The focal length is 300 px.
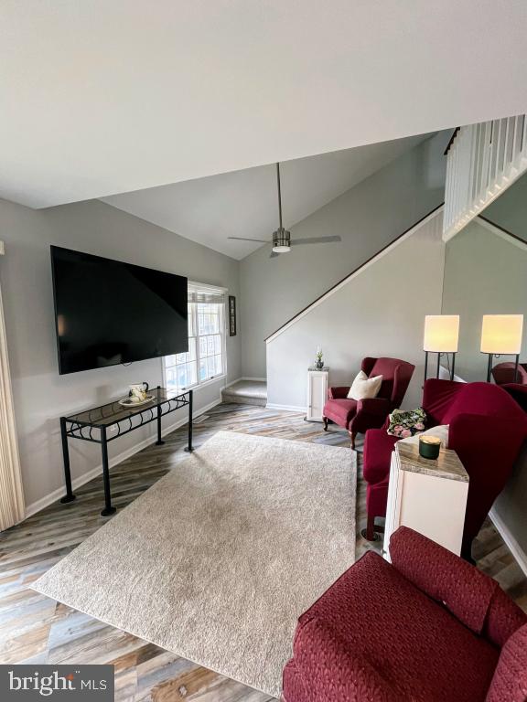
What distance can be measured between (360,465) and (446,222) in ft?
10.1

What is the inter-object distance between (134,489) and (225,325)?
3.42 m

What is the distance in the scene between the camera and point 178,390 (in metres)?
3.44

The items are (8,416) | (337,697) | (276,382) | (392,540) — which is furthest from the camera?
(276,382)

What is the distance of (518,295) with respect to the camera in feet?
9.10

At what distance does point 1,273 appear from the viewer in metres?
2.06

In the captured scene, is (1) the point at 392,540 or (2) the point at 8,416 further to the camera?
(2) the point at 8,416

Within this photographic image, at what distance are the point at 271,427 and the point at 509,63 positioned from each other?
376 centimetres

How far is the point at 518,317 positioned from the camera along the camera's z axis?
2268 millimetres

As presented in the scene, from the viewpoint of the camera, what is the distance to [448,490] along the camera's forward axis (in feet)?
4.72

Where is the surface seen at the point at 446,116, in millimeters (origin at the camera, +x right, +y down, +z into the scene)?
(816, -1044, 1315)

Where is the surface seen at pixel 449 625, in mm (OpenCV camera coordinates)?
(608, 898, 965)

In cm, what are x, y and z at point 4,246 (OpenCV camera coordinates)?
(-180, -73, 205)

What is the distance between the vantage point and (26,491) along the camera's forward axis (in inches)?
89.4

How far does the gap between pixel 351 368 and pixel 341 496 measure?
7.38 feet

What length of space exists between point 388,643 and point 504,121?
3.23 metres

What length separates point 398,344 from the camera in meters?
4.17

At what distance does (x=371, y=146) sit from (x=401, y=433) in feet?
13.9

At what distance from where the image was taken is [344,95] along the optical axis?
117 centimetres

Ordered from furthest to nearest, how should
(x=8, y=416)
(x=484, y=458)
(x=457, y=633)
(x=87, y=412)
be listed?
(x=87, y=412) → (x=8, y=416) → (x=484, y=458) → (x=457, y=633)

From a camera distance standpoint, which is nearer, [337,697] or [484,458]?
[337,697]

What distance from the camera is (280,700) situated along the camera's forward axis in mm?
1136
